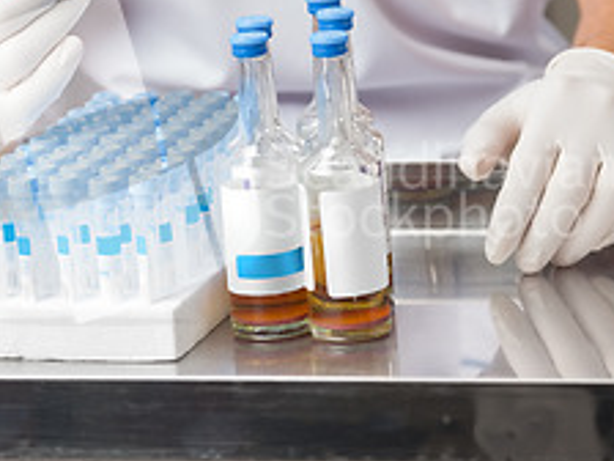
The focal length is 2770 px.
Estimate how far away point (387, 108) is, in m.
2.061
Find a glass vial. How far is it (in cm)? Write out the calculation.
Position in the image: (344, 209)
Opposite edges: (330, 31), (357, 338)
Apparent span = √((357 - 330)² + (338 - 31)²) = 308 px
Physical span ≈ 15.2 cm
Depth = focal length · physical span / apparent span = 2770 · 15.2 / 308 = 136.7 cm
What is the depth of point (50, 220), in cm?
140.8
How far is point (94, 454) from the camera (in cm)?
128.5
